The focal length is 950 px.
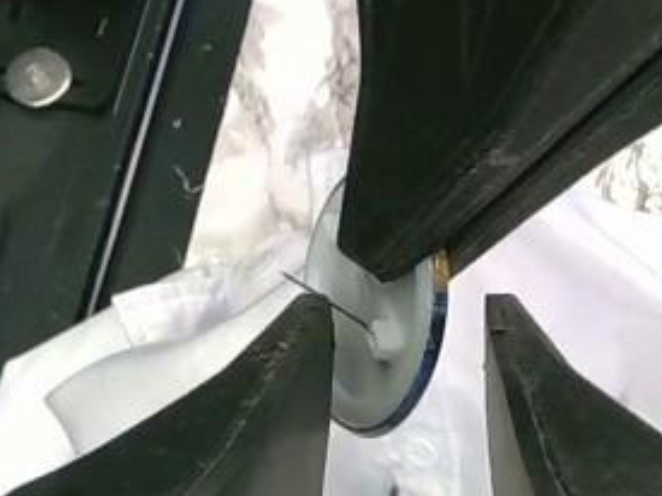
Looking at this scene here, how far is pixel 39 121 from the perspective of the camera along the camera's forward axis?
0.452 m

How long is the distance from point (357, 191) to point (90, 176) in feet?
1.072

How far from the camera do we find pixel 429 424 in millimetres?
284

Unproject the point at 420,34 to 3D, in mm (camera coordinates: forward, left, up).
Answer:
(125, -12, 28)

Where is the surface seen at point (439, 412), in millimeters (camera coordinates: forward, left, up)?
(280, -32, -48)

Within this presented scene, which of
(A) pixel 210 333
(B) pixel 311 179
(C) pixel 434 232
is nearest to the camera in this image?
(C) pixel 434 232

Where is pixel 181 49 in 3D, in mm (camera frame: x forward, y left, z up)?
(466, 72, 97)

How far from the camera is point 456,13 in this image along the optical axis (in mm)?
117

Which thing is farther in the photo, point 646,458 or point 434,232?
point 434,232

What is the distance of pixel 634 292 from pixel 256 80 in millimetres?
231

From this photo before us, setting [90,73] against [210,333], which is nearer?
[210,333]

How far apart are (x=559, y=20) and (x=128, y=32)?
0.394m

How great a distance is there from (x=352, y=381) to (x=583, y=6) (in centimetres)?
7.6

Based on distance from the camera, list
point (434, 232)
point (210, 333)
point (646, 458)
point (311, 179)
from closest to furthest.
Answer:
point (646, 458)
point (434, 232)
point (210, 333)
point (311, 179)

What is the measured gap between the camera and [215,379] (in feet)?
0.367

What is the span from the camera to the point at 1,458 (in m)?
0.397

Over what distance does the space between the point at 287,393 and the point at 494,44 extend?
0.155 ft

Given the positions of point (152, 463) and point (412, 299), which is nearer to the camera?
point (152, 463)

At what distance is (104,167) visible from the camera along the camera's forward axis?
17.50 inches

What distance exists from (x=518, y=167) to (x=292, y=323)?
0.038 m

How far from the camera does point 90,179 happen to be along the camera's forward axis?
442 millimetres

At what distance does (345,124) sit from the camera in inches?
17.63

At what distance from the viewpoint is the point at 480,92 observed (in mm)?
113
